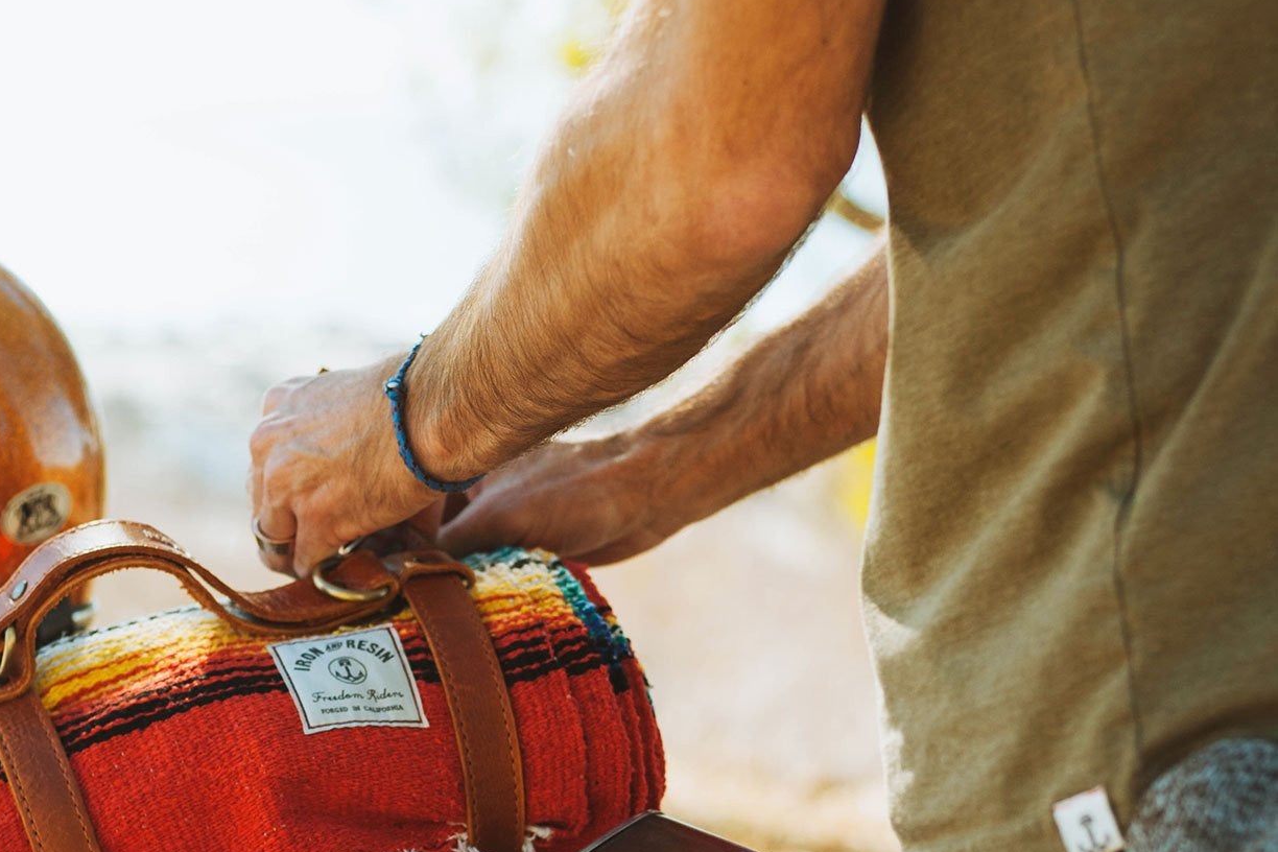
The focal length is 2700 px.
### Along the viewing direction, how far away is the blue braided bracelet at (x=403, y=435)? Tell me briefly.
Somewhere near 130.8 centimetres.

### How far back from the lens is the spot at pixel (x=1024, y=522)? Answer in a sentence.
It's 106.8 centimetres away.

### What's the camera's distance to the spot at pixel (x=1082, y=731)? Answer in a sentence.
I'd estimate 105.5 centimetres.

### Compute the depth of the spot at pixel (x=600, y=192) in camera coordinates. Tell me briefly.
About 114.1 centimetres from the camera.

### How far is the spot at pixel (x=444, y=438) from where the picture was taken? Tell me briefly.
Around 129.3 centimetres.

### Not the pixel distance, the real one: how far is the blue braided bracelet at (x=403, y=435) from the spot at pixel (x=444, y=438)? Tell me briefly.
Best guess: 2.5 centimetres.

